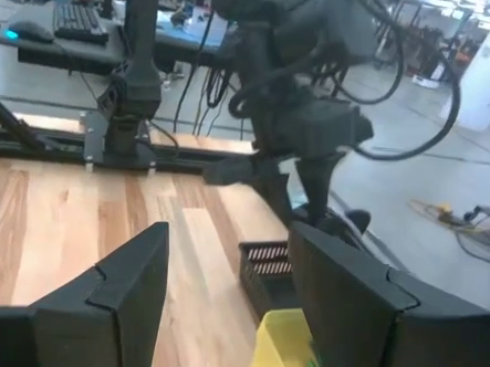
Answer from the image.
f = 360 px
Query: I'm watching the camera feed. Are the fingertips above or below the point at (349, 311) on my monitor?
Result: In the 2D image, the fingertips are above the point at (349, 311).
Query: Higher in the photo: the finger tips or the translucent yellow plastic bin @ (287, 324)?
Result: The finger tips are higher in the photo.
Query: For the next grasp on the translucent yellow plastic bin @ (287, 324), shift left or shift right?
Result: My answer: right.
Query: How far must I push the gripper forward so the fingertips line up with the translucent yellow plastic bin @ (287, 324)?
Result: 7.5 inches forward.
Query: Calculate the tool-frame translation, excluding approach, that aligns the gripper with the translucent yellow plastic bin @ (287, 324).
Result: You'd move 3.2 inches right and 8.5 inches down.
